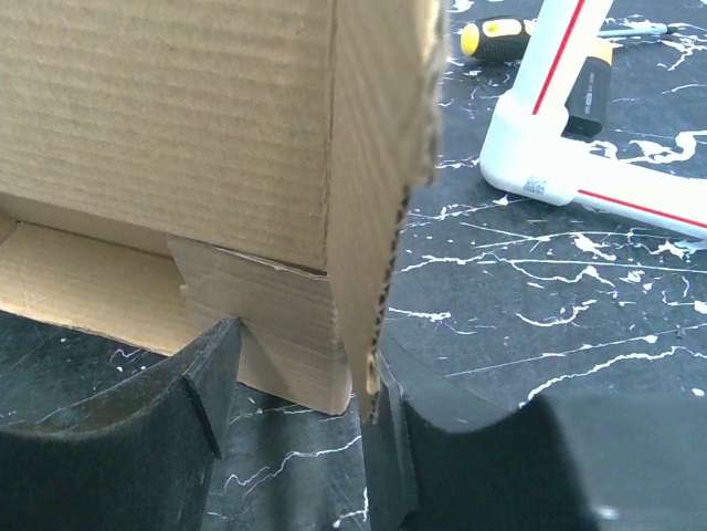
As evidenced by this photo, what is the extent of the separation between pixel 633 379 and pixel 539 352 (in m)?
0.038

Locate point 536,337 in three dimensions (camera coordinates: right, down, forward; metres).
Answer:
(0.078, 0.031, 0.212)

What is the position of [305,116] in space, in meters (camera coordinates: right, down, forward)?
(-0.009, -0.026, 0.083)

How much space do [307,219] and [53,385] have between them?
144 mm

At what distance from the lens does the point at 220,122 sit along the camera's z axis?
0.089 metres

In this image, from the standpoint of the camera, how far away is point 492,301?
0.223 m

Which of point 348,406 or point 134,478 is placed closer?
point 134,478

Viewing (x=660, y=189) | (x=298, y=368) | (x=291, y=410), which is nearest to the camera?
(x=298, y=368)

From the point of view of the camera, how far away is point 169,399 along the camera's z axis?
8.0cm

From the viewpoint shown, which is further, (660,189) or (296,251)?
(660,189)

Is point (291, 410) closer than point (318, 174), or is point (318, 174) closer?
point (318, 174)

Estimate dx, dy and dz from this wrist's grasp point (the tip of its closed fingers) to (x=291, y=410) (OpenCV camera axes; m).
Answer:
(-0.005, 0.036, 0.033)

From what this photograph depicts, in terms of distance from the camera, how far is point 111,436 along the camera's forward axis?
2.16 inches

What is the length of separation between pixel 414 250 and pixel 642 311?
0.106 metres

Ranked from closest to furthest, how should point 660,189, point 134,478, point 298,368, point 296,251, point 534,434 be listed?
point 534,434 < point 134,478 < point 296,251 < point 298,368 < point 660,189

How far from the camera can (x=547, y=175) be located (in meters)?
0.249

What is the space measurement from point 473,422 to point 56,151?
4.02 inches

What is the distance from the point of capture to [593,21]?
19.9 cm

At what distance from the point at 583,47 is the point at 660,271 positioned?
0.115 meters

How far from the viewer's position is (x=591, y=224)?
262 millimetres

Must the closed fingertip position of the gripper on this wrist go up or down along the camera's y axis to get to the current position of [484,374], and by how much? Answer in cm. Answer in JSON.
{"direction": "down", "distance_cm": 2.5}

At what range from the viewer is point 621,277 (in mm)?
239

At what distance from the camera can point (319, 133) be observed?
8.5 cm

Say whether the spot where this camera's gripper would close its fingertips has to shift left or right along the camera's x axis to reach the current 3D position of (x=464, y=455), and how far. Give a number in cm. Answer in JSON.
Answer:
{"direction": "right", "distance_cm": 3.0}

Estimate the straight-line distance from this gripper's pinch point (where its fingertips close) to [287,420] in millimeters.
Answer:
50

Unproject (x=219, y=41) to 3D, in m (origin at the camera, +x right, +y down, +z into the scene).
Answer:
(-0.023, -0.038, 0.079)
